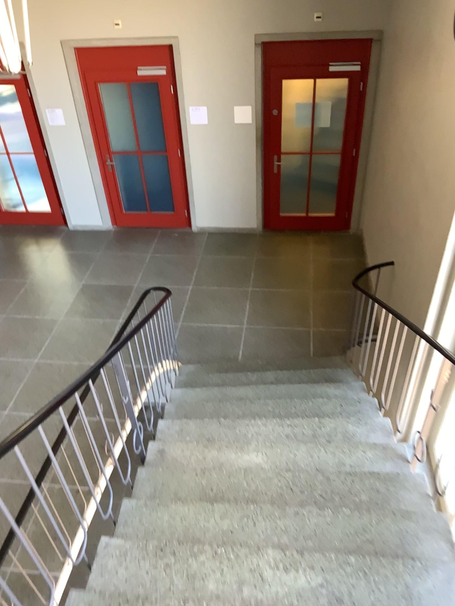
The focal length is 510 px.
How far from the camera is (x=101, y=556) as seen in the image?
219 cm

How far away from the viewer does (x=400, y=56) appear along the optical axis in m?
4.54

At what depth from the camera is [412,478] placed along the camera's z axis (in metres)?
2.85

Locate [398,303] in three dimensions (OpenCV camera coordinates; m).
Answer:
(1.44, 0.05, 4.25)

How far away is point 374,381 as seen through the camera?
3.85 metres

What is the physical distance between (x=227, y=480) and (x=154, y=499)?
1.39 feet

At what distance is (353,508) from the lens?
2.60 metres

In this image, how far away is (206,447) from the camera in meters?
3.22

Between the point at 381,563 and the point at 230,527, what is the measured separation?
703 millimetres

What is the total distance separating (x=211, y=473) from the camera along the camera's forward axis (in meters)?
2.94

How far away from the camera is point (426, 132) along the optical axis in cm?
362

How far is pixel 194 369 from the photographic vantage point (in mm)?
4715

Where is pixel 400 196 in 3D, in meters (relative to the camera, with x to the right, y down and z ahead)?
(1.48, -0.85, 4.30)

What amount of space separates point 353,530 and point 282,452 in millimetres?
778

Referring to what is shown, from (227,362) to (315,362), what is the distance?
0.85 metres

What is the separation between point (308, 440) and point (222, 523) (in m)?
0.99

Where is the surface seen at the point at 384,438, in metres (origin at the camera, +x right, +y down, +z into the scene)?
(1.03, 0.93, 3.32)
